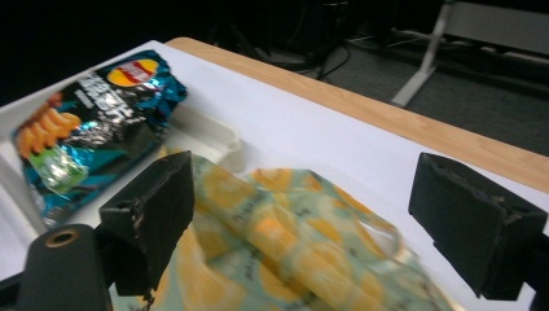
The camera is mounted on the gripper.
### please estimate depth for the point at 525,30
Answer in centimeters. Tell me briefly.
The point at 525,30 appears at a camera distance of 123.6 centimeters.

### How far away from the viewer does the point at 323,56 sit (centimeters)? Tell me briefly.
Relative to the camera, the point at 323,56 sits at a depth of 172.2 centimeters.

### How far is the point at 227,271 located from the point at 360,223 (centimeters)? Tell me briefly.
Between the point at 227,271 and the point at 360,223, the distance is 11.8 centimeters.

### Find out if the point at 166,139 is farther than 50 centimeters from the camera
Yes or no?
no

